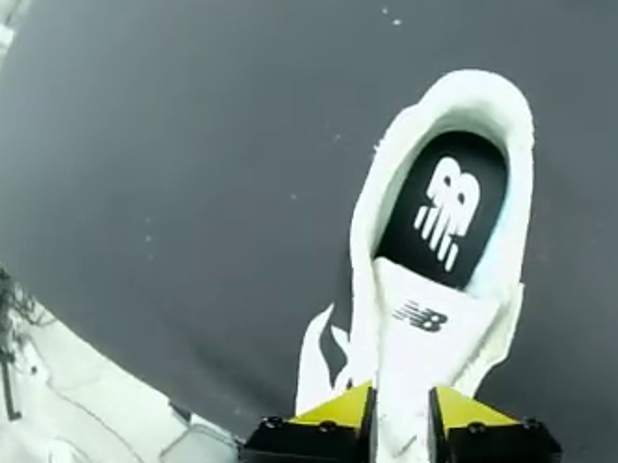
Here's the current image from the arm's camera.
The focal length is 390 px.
**Camera-wise, the tongue at (417, 313) or the black insole at (451, 199), which is closer?**
tongue

**I want the one farther from the camera, the surface at (198, 47) or the surface at (544, 171).**
surface at (198, 47)

**What's the z-distance of the surface at (507, 251) from the camera in centimeters? Number only.**
17.2

